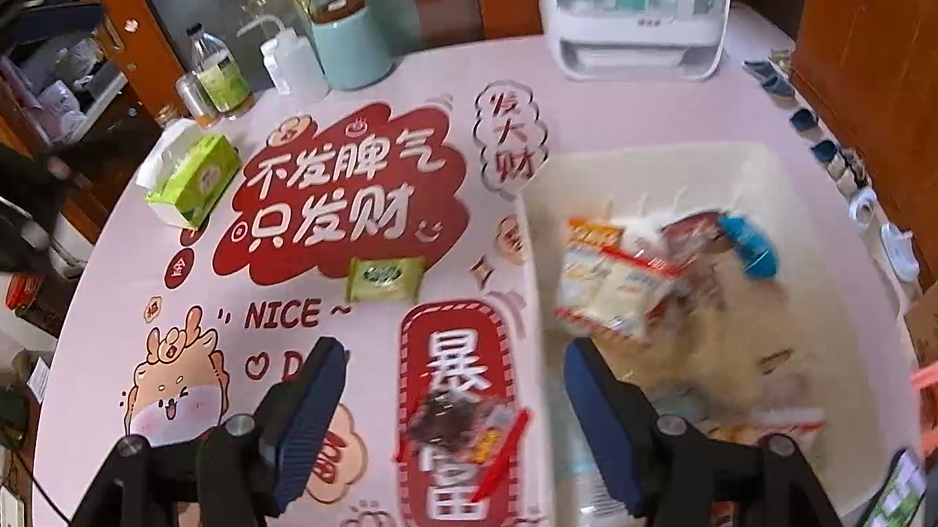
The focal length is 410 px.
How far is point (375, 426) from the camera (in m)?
0.303
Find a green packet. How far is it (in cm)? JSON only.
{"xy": [184, 200], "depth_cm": 45.8}
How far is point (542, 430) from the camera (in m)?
0.208
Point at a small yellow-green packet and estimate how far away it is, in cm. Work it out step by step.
Pixel: (373, 278)
Opposite edges: (347, 279), (421, 279)
Apparent span = 421 - 347 = 74 px
Actual span ≈ 7.1 cm
Depth = focal length * actual span / apparent span = 410 * 7.1 / 74 = 39.3 cm
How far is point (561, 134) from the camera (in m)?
0.463
